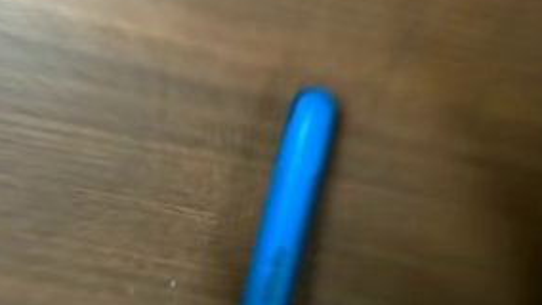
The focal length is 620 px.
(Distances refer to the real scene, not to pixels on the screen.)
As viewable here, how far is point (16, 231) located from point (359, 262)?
0.094m

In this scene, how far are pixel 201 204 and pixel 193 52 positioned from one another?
1.59 inches

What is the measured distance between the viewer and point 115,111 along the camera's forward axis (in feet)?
0.526

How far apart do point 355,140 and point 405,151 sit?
1.3 centimetres

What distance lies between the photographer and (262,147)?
163 mm

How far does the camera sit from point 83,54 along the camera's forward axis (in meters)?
0.157

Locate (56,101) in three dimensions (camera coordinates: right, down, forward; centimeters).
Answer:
(-5.6, -1.3, 15.9)

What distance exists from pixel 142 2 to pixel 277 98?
4.2 centimetres

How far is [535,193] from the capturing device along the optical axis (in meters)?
0.167

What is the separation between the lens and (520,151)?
164 millimetres

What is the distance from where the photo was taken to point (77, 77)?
158mm

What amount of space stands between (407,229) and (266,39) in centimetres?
6.3

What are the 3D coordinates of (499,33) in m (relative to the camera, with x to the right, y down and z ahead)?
(0.057, -0.030, 0.158)

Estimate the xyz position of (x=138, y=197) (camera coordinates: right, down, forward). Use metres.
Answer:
(-0.036, 0.012, 0.165)

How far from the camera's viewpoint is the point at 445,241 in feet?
0.555

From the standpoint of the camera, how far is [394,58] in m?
0.159

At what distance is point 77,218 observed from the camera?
166 millimetres
